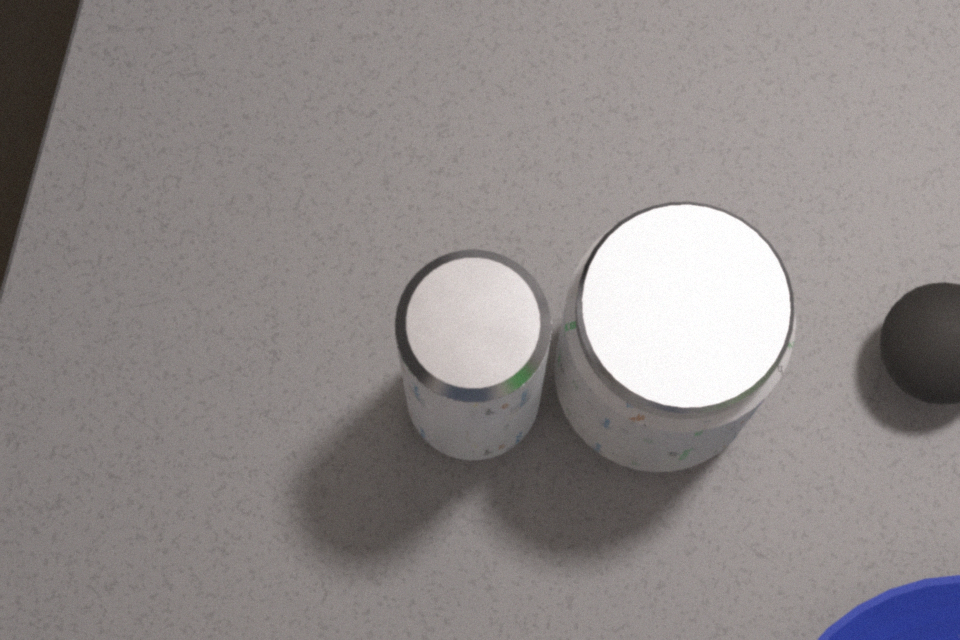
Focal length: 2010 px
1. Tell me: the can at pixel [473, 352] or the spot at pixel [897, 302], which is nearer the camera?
can at pixel [473, 352]
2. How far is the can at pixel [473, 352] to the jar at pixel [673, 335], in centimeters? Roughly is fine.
7
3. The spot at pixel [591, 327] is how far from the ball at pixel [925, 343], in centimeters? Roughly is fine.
15
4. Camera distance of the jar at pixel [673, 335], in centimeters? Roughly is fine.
69
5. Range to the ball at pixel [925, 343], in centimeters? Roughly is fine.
76
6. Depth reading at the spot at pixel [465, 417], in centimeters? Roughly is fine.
70
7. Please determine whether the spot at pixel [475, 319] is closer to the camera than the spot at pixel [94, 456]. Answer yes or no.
yes
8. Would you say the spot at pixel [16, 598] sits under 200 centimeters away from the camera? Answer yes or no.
yes
